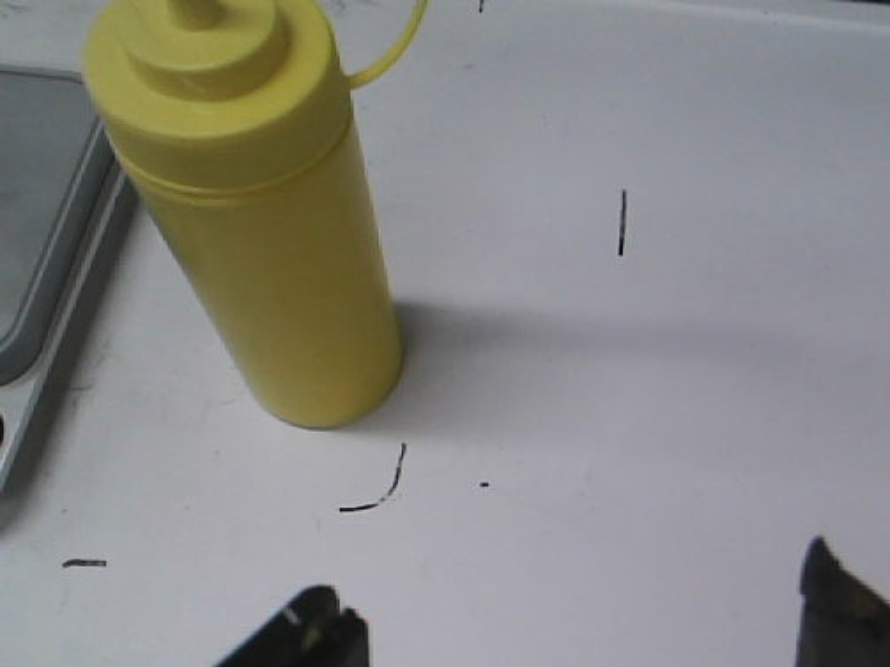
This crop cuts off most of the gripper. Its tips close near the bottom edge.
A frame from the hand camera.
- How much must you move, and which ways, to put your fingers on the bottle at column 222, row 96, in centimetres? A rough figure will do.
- Left by 9 cm, up by 7 cm, forward by 12 cm.
